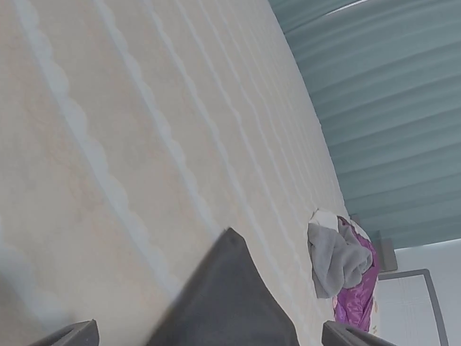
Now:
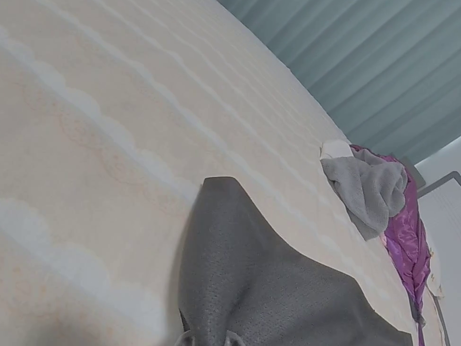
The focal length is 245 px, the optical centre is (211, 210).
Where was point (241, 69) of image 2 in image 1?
[280, 128]
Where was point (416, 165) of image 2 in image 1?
[396, 250]
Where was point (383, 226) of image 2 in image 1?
[335, 293]
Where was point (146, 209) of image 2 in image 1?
[194, 236]
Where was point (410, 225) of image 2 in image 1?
[361, 300]
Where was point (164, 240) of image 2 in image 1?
[197, 257]
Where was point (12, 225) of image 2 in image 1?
[133, 227]
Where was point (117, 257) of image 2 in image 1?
[174, 259]
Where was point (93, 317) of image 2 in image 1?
[157, 287]
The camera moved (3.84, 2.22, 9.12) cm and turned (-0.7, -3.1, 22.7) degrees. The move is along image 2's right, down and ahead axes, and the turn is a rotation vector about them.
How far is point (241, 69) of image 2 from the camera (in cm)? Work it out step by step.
Same point in image 1: (280, 128)
Lens distortion: too large to triangulate
Depth by eye: about 39.7 cm
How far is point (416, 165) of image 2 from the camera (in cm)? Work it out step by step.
Same point in image 1: (396, 250)
Lens distortion: too large to triangulate
Depth by eye: about 142.8 cm
